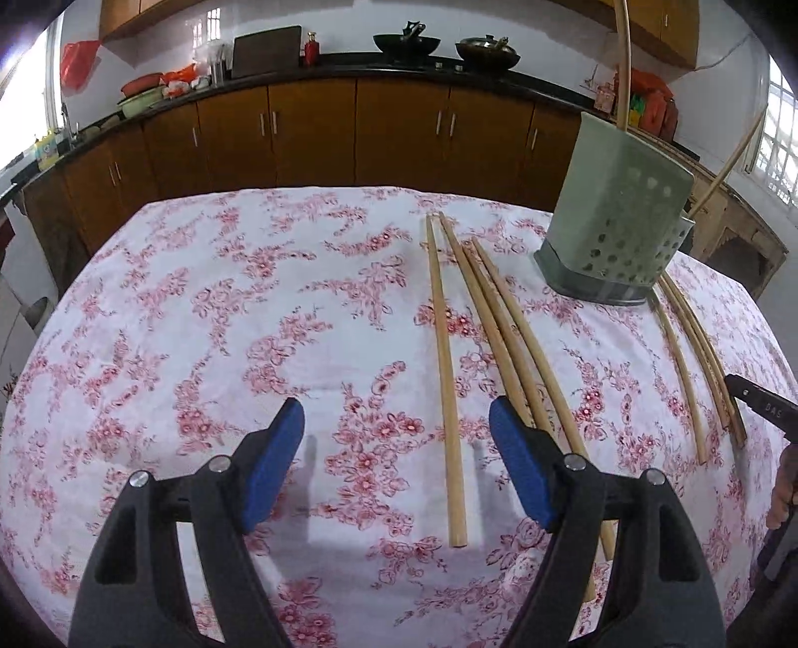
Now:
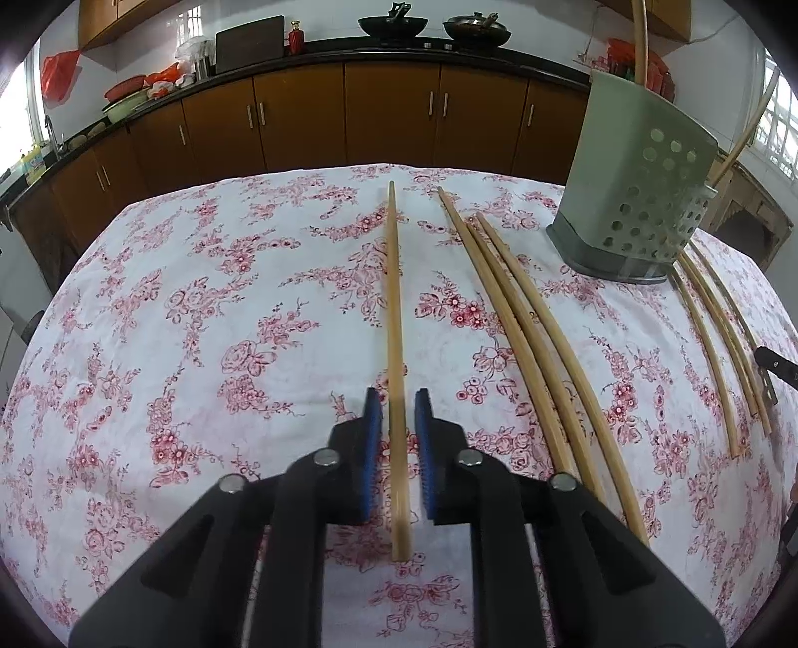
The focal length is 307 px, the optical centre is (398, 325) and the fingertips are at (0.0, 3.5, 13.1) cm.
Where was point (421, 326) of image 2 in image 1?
[418, 332]
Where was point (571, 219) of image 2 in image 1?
[555, 246]
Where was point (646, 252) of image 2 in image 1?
[623, 277]
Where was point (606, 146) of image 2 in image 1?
[588, 183]
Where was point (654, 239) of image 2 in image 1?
[631, 265]
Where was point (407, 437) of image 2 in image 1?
[401, 420]
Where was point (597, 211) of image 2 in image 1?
[577, 239]
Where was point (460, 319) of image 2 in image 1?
[451, 328]
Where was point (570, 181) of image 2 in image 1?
[557, 210]
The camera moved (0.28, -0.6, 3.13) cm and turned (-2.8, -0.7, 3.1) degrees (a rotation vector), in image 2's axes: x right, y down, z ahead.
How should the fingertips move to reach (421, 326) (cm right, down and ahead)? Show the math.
In image 1: (418, 332)
Lens distortion: small
Corrected for the turn = (418, 332) rotated by (2.8, 0.7, -3.1) degrees = (422, 316)
Shift in y = 316 - 326 = -10 px
Pixels from centre = 316 - 325 = -9 px
Depth = (focal length * move down - pixels from centre * move ahead) / shift = (307 * (-0.6) - (-9) * 3.13) / (-10) = (-184.2 - (-28.17)) / (-10) = -156.03 / (-10) = 15.6 cm
Right of the camera = (x - centre x) * depth / focal length = (421 - 398) * 15.6 / 307 = 1.2 cm
Down from the camera = (y - centre y) * depth / focal length = (326 - 325) * 15.6 / 307 = 0.1 cm
From the fingertips = (right, down, depth) - fingertips = (1.2, 0.1, 15.6) - (0.0, 3.5, 13.1) = (1.2, -3.4, 2.5) cm
Between the fingers? no
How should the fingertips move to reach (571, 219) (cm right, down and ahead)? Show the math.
In image 1: (555, 246)
Lens distortion: too large to triangulate
Depth by eye: about 19.5 cm
Right of the camera: about 13.1 cm
Down from the camera: about -8.1 cm
From the fingertips = (right, down, depth) - fingertips = (13.1, -8.1, 19.5) - (0.0, 3.5, 13.1) = (13.1, -11.6, 6.4) cm
Between the fingers? no
